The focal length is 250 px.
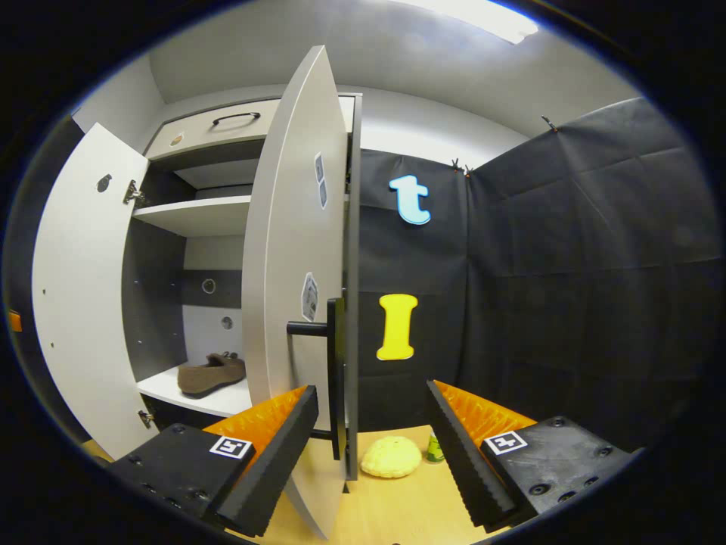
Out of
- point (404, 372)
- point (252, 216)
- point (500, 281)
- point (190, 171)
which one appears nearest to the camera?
point (252, 216)

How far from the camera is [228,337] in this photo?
1.949 feet

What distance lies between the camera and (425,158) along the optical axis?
3.970ft

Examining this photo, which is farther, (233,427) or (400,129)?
(400,129)

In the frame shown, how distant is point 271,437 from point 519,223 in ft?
3.460

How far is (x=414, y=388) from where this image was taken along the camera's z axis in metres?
1.050

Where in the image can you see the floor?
[401,499]

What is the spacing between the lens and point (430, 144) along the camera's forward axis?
133.3 centimetres

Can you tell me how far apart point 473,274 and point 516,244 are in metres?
0.299

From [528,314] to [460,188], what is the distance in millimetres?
817

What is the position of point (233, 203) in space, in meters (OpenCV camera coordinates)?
(-0.253, -0.153, 0.407)

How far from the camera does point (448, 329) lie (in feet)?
3.551

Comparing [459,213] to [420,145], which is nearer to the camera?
[459,213]

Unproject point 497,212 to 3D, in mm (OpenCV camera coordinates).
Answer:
(611, -314, 946)

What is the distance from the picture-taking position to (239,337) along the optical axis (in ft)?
1.963

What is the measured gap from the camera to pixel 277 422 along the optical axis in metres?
0.091

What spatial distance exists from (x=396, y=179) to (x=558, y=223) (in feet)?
2.605

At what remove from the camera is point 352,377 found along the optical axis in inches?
14.64
